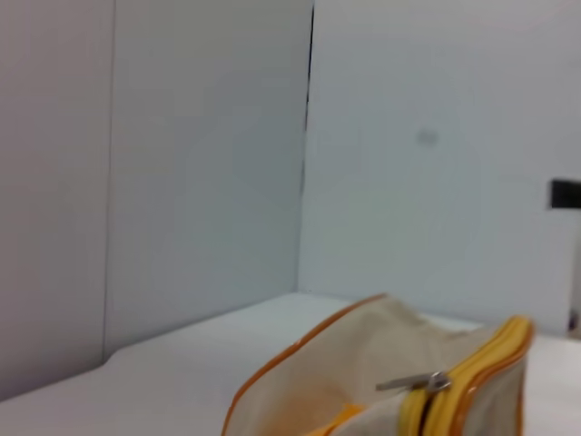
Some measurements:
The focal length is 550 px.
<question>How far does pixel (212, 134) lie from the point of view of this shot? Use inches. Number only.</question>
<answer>28.8</answer>
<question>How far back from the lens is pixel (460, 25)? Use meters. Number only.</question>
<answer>0.818</answer>
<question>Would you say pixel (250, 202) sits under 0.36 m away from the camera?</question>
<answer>No.</answer>
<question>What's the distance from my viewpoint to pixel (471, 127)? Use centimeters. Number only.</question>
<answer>81.8</answer>
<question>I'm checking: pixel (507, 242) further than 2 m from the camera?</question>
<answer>No.</answer>
